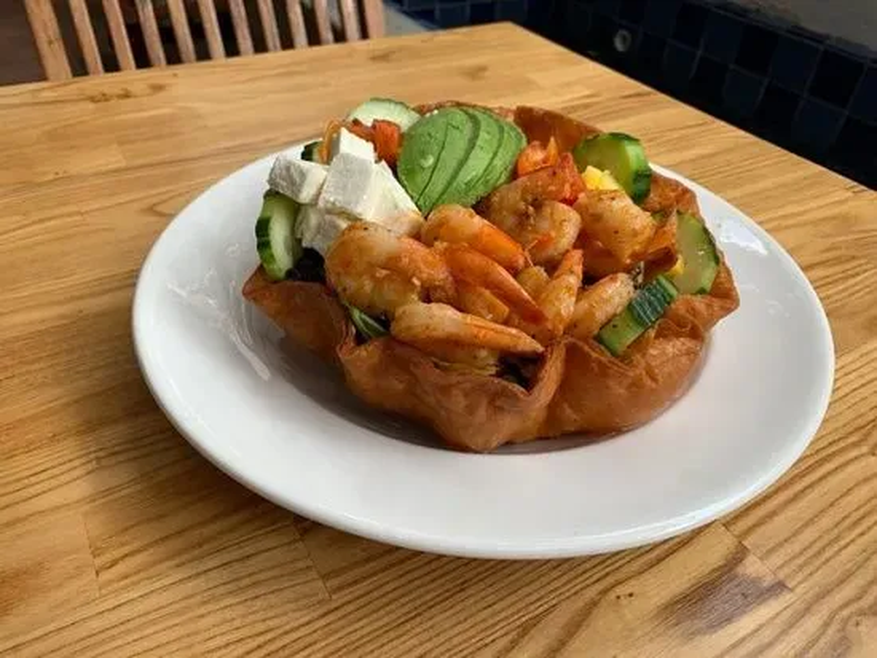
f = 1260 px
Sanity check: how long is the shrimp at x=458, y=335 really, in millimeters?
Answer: Maybe 61 millimetres.
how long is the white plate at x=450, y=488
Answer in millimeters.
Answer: Around 273 millimetres long.
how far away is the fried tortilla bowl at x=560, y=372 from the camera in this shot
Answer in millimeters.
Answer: It's roughly 519 millimetres from the lens.
